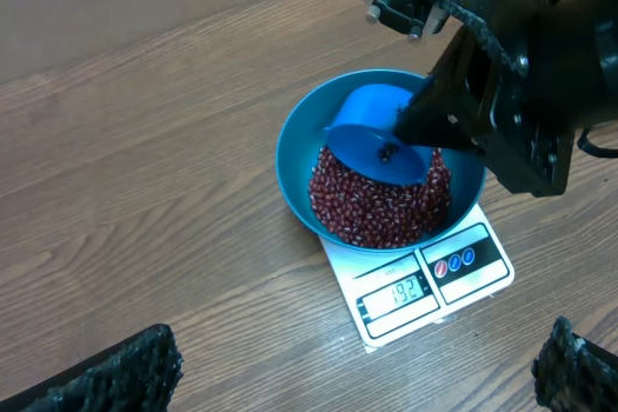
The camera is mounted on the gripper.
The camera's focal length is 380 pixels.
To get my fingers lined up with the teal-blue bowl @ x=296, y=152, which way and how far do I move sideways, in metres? Something like 0.060 m left.
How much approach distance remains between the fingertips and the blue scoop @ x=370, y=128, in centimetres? Around 20.1 cm forward.
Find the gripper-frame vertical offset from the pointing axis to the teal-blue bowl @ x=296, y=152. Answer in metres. It's 0.028 m down in the gripper's frame.
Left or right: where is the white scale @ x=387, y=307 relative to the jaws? I'm going with right.
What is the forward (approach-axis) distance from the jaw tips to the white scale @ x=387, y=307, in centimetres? About 19.6 cm along the axis.
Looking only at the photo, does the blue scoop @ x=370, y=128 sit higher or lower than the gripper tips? The blue scoop @ x=370, y=128 is higher in the photo.
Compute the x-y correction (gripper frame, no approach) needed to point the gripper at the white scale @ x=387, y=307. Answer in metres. Move 0.020 m right and 0.153 m down.
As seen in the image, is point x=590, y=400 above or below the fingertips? Point x=590, y=400 appears below the fingertips in the image.
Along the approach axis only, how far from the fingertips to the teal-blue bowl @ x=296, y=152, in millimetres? The teal-blue bowl @ x=296, y=152 is 251 mm ahead.
